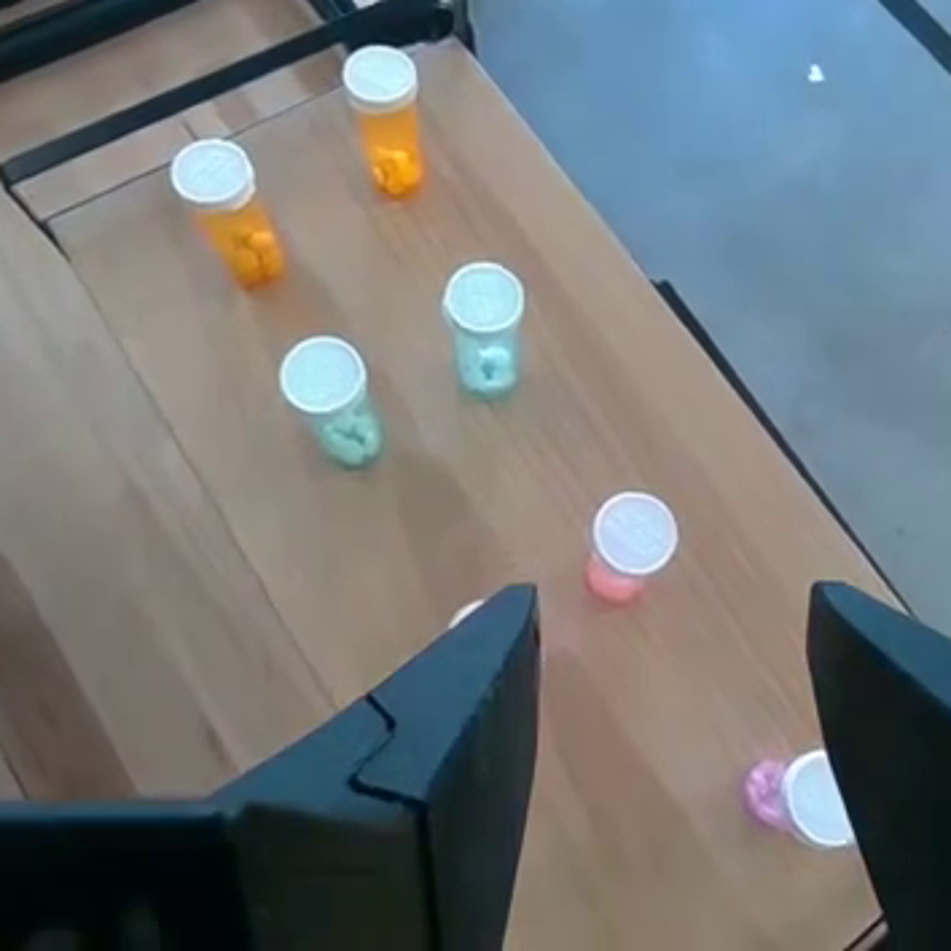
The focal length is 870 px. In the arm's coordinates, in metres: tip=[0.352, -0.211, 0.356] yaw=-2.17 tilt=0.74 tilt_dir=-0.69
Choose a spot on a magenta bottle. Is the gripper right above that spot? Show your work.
Magenta bottle: at (799, 796)
Where the gripper would land: (588, 745)
Offset right in the picture ≈ 0.058 m
Offset up in the picture ≈ -0.019 m
Picture right, in the arm's axes = (cos(yaw), sin(yaw)) = (cos(-2.17), sin(-2.17)) = (-0.564, -0.826)
Picture up, in the arm's axes = (-sin(yaw), cos(yaw)) = (0.826, -0.564)
Move = offset right * picture right + offset up * picture up = 0.058 * (-0.564, -0.826) + (-0.019) * (0.826, -0.564) = (-0.048, -0.037) m
New position = tip + move = (0.352, -0.211) + (-0.048, -0.037) = (0.304, -0.248) m
Length of the move = sqrt((-0.048)^2 + (-0.037)^2) = 0.061 m
Lined up (within 0.02 m)? 0.061 >= 0.02, so no
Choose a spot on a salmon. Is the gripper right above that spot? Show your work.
Salmon: at (632, 544)
Where the gripper would land: (588, 745)
Offset right in the picture ≈ 0.010 m
Offset up in the picture ≈ 0.055 m
Picture right, in the arm's axes = (cos(yaw), sin(yaw)) = (cos(-2.17), sin(-2.17)) = (-0.564, -0.826)
Picture up, in the arm's axes = (-sin(yaw), cos(yaw)) = (0.826, -0.564)
Move = offset right * picture right + offset up * picture up = 0.010 * (-0.564, -0.826) + 0.055 * (0.826, -0.564) = (0.040, -0.039) m
New position = tip + move = (0.352, -0.211) + (0.040, -0.039) = (0.392, -0.250) m
Length of the move = sqrt(0.040^2 + (-0.039)^2) = 0.056 m
Lined up (within 0.02 m)? 0.056 >= 0.02, so no
